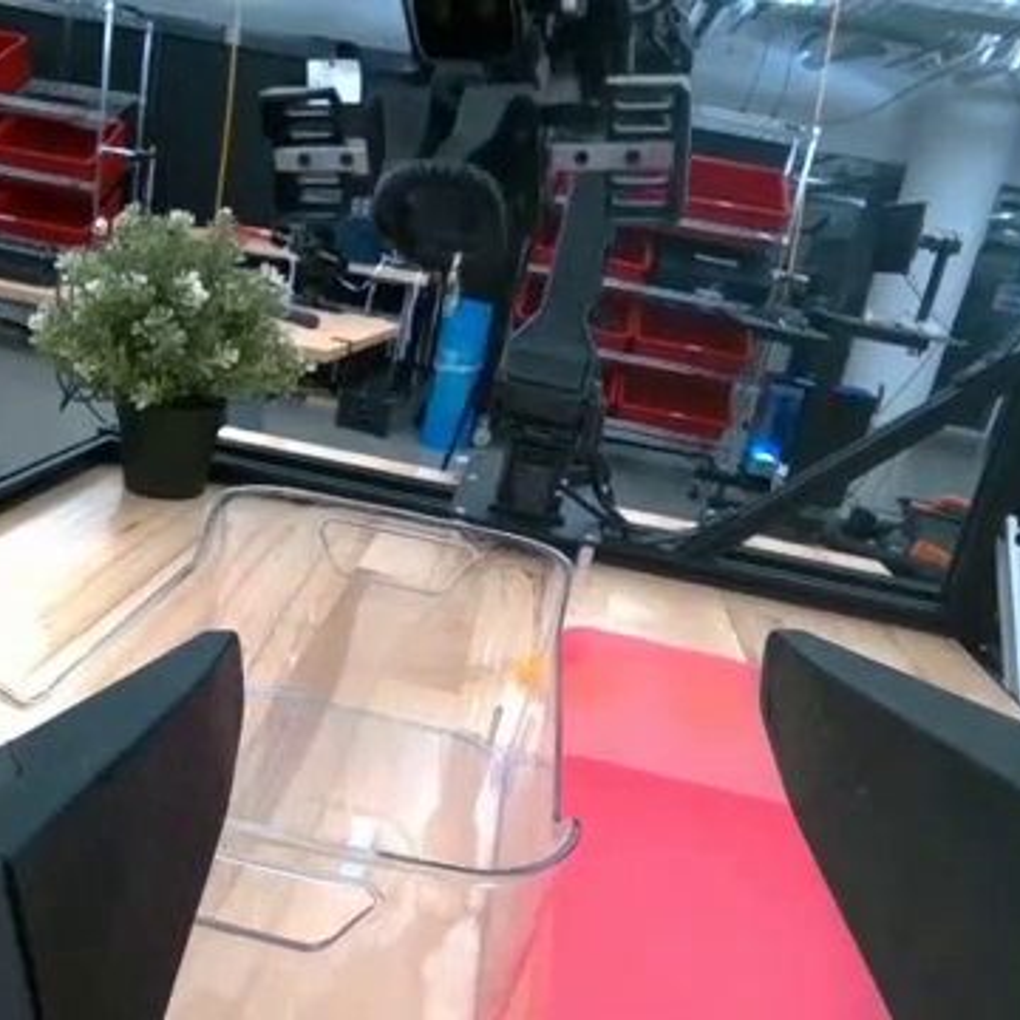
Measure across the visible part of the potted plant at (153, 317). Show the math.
True size ≈ 16.2 cm
Edge pixels: (97, 239), (226, 418)
Size in pixels = √((226 - 97)² + (418 - 239)²) = 221 px
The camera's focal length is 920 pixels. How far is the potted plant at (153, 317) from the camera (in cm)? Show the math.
Depth = focal length · true size / size in pixels = 920 · 16.2 / 221 = 67.4 cm
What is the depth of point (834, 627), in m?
0.722
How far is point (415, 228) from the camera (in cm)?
34.1
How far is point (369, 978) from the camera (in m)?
0.311
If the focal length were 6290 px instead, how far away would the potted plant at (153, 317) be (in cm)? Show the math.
Depth = focal length · true size / size in pixels = 6290 · 16.2 / 221 = 461.1 cm
